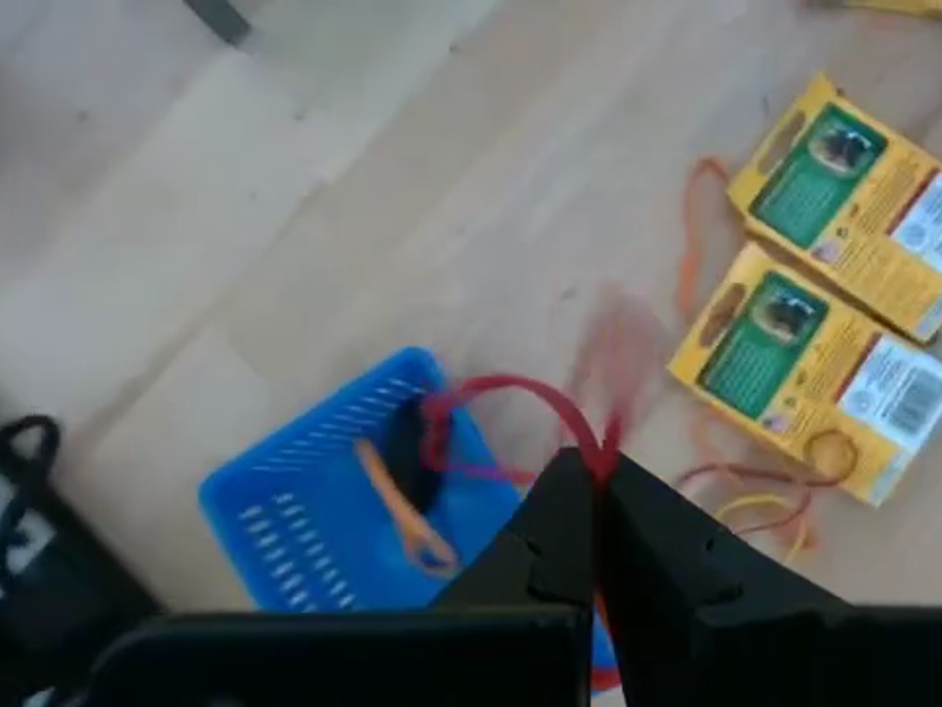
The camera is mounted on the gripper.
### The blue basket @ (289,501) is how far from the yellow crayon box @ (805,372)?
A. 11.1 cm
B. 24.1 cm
B

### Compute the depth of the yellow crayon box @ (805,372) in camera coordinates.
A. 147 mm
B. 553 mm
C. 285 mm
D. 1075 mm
C

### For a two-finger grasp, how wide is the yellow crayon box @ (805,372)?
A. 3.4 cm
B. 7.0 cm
B

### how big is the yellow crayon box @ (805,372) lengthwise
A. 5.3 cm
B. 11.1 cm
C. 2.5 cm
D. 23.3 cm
B

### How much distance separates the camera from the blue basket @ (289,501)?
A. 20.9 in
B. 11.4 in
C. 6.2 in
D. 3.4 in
B

